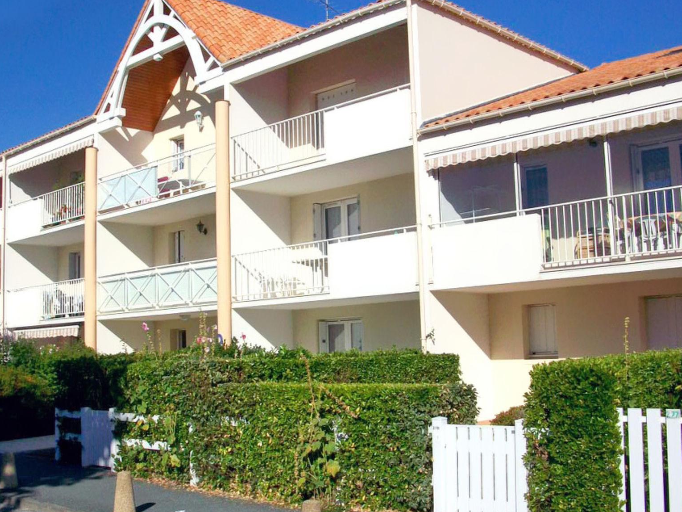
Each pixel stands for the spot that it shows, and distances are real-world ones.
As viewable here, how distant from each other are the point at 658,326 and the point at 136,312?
45.6ft

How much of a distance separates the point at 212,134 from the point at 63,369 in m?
10.5

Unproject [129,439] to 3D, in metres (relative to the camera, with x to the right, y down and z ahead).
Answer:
(-3.49, 3.03, 13.65)

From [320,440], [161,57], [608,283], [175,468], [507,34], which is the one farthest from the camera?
[161,57]

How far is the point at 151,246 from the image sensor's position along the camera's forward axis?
2650cm

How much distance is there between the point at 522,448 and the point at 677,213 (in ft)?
23.5

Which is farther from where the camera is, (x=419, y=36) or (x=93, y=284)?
(x=93, y=284)

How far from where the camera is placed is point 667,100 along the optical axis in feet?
46.7

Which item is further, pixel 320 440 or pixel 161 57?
pixel 161 57

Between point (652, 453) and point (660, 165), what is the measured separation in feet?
31.1

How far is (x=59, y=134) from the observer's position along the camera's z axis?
90.6 feet

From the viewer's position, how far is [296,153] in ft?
73.3

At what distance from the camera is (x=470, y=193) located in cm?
1804

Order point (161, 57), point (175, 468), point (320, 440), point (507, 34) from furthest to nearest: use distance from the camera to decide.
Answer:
1. point (161, 57)
2. point (507, 34)
3. point (175, 468)
4. point (320, 440)

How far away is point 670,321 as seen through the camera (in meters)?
16.3

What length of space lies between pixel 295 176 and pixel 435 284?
5.01 metres

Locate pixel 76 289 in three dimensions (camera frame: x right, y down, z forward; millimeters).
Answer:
(-8434, 1073, 26431)

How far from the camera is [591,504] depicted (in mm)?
8299

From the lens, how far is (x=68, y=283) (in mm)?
26658

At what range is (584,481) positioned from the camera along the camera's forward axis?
8.33 meters

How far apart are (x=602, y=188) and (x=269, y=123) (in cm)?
926

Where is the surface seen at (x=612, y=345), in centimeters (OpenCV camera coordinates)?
(528, 174, 1651)
